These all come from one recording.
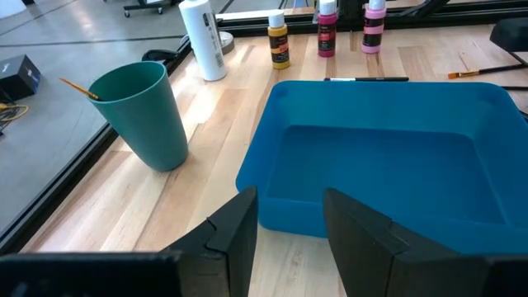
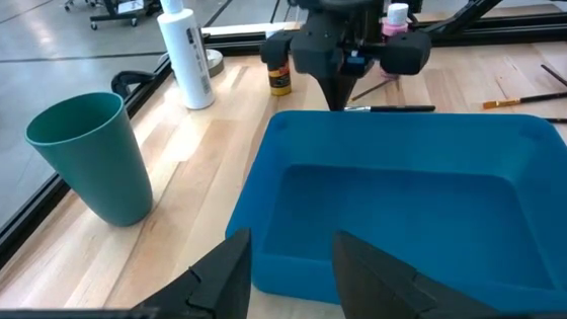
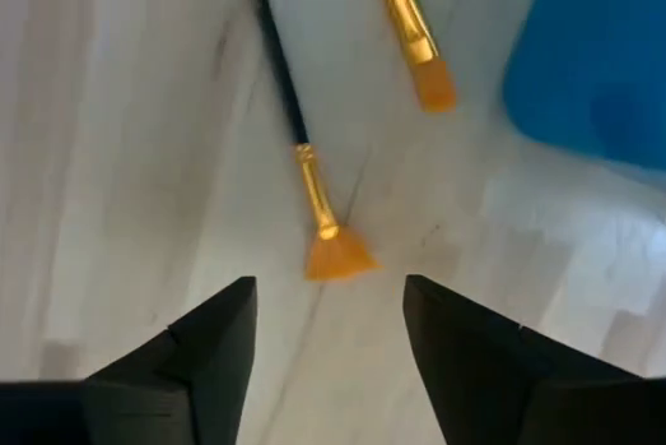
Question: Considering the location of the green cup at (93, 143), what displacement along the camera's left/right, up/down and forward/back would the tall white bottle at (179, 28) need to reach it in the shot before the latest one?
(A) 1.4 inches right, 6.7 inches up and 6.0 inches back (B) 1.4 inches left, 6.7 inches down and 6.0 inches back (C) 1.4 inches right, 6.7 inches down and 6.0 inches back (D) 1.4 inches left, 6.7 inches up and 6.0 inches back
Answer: (B)

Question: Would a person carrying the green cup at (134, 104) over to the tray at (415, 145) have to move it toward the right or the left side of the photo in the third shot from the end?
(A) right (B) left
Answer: (A)

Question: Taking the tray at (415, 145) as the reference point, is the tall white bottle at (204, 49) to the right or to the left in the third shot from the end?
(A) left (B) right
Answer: (A)

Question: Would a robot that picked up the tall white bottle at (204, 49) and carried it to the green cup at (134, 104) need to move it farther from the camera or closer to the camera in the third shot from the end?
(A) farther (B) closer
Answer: (B)

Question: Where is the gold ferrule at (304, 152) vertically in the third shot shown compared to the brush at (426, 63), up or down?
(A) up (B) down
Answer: (B)

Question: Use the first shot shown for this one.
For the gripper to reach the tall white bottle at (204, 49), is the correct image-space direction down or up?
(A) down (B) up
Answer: (B)

